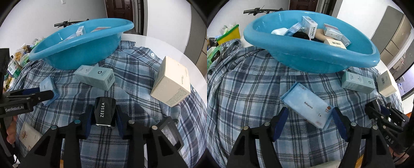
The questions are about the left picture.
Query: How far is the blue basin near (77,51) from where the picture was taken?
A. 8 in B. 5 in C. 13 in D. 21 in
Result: B
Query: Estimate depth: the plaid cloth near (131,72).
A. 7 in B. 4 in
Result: A
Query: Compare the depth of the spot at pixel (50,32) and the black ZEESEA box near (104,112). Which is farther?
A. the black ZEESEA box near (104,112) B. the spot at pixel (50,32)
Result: B
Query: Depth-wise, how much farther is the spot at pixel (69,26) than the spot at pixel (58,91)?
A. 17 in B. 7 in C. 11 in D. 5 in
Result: D
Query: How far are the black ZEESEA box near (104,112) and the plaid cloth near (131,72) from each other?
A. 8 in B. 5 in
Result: B
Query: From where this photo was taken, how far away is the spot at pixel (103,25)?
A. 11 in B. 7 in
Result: A
